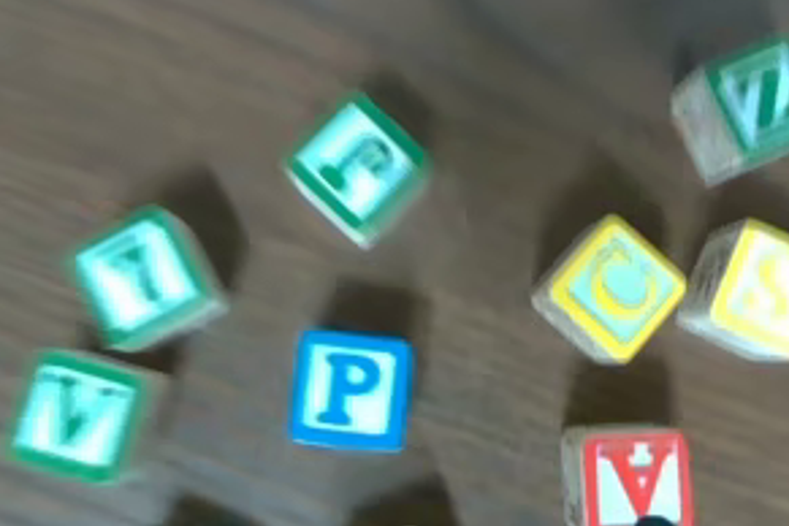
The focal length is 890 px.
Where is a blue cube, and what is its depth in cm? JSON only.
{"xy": [353, 367], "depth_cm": 23.9}
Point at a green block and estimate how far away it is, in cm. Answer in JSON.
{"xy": [88, 405], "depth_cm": 23.4}
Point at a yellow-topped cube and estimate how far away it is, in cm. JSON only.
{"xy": [605, 296], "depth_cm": 24.5}
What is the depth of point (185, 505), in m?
0.26
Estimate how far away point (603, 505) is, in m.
0.24
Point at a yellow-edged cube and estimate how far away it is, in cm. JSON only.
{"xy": [763, 280], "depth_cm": 24.8}
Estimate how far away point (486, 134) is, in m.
0.28
